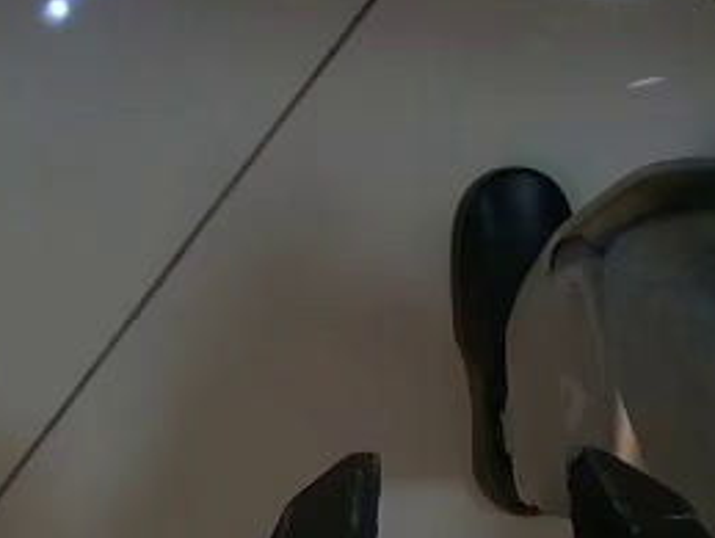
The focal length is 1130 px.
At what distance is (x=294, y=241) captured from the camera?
618 mm

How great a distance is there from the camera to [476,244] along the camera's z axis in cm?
59.4

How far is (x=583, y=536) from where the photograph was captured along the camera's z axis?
0.10 m

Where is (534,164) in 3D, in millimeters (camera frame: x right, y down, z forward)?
(95, -56, 610)

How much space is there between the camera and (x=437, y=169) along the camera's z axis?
612mm

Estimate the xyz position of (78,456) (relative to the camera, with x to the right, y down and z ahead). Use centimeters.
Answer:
(-15.6, 10.6, 63.1)

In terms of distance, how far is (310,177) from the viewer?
2.015 ft

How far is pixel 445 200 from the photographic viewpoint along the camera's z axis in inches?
24.16

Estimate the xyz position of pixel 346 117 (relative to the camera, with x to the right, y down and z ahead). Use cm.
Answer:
(-0.5, -7.9, 61.0)

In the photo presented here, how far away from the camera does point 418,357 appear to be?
24.50 inches

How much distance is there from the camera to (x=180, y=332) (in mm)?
625

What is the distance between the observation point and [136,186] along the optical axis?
0.62 metres

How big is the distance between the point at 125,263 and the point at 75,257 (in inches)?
1.05
